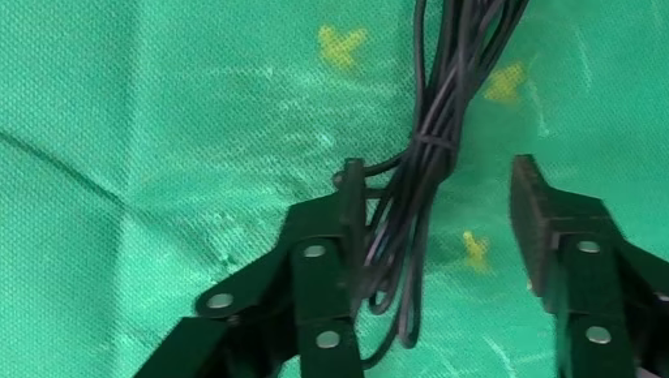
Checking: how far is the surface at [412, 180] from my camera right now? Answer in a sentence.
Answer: The surface at [412, 180] lies at roughly 0.168 meters from the camera.
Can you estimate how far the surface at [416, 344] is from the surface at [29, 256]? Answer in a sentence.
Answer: The vector from the surface at [29, 256] to the surface at [416, 344] has a length of 0.123 meters.
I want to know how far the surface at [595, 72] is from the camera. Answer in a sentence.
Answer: The camera is separated from the surface at [595, 72] by 0.179 meters.
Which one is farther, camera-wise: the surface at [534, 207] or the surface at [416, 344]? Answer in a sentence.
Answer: Of the pair the surface at [534, 207] and the surface at [416, 344], the one farther out is the surface at [416, 344].
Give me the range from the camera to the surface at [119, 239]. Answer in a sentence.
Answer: The camera sees the surface at [119, 239] at a depth of 0.175 meters.
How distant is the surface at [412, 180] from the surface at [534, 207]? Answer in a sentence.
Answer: In the real scene, the surface at [534, 207] and the surface at [412, 180] are separated by 0.045 meters, point to point.
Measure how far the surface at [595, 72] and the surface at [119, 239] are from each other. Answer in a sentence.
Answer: The vector from the surface at [595, 72] to the surface at [119, 239] has a length of 0.158 meters.
